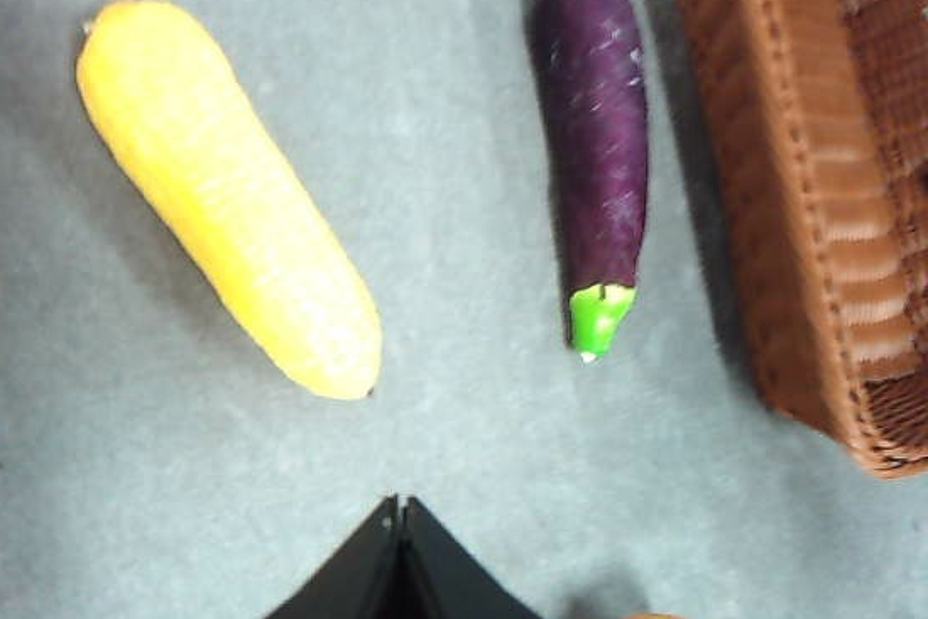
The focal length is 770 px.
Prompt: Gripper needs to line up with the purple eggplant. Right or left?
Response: right

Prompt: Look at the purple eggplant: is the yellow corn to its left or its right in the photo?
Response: left

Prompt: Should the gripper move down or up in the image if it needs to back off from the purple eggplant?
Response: down

